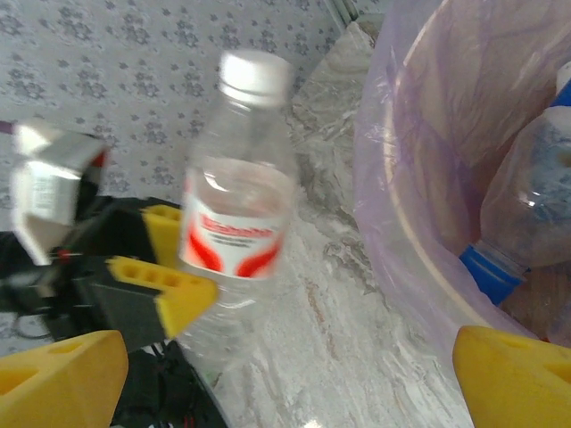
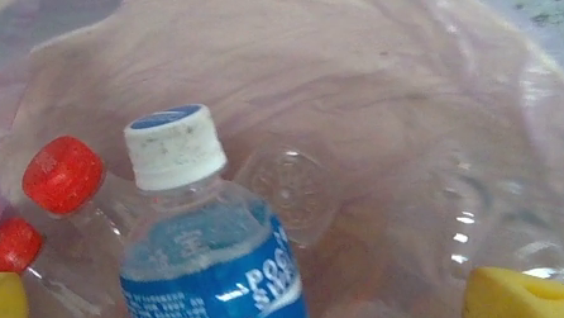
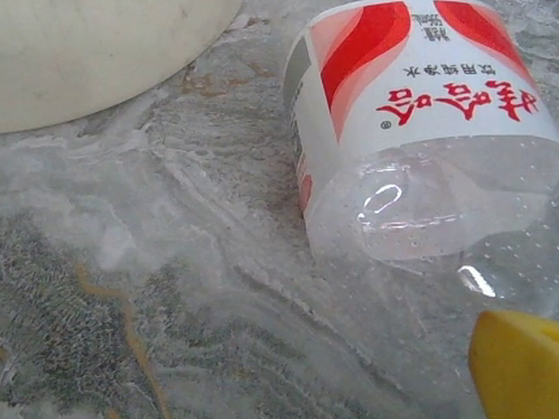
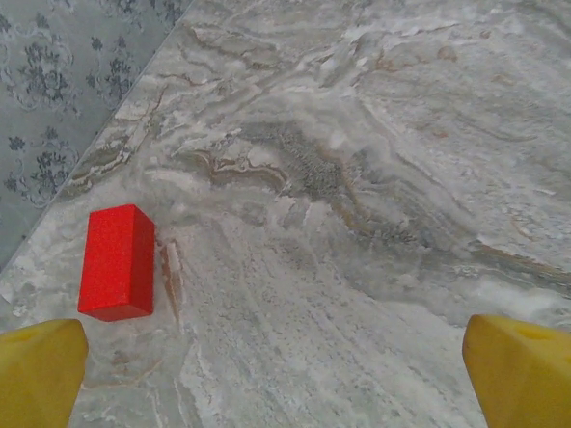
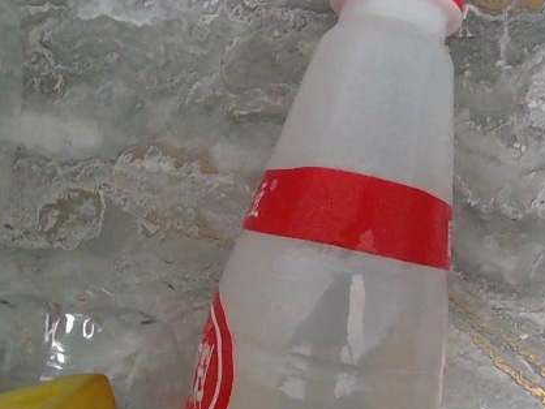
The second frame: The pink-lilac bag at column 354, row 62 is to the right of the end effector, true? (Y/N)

Y

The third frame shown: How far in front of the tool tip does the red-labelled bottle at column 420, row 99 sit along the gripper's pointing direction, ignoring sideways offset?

3.9 centimeters or so.

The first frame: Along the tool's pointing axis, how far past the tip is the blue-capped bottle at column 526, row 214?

Approximately 7.9 centimeters.

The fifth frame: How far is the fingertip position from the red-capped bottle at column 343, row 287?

My estimate: 2.1 centimeters.

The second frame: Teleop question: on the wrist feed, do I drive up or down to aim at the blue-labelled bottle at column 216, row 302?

Down, in the image.

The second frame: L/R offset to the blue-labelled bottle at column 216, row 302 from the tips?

Just about 0.7 centimeters left.

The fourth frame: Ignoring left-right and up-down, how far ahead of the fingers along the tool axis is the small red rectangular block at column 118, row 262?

10.1 centimeters or so.

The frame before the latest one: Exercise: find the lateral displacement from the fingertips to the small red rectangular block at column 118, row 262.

Approximately 8.4 centimeters left.

